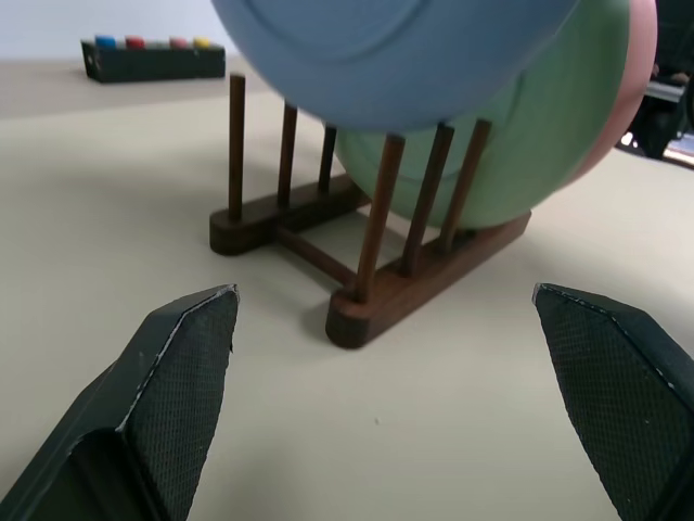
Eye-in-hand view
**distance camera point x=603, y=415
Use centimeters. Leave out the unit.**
7.7

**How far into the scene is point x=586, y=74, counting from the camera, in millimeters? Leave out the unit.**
196

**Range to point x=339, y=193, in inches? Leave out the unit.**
12.0

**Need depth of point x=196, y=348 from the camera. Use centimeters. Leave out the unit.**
7.7

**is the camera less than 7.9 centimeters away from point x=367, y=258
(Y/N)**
N

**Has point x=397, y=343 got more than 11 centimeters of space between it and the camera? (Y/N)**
Y

